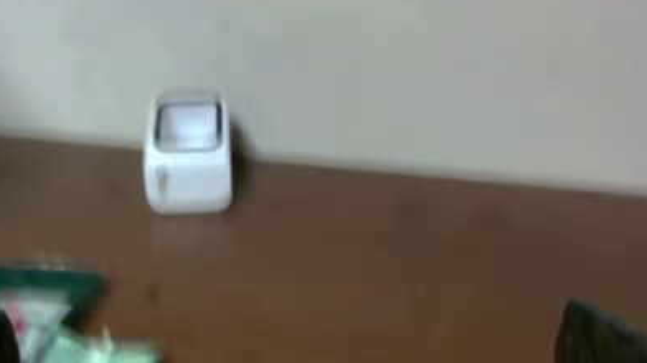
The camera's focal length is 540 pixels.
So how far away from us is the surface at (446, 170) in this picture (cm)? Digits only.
65.0
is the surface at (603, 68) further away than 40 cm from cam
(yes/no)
Yes.
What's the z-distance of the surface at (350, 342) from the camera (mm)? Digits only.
411
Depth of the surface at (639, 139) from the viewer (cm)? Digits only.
60.5
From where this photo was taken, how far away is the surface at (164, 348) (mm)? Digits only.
394
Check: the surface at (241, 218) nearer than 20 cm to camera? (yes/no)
No.
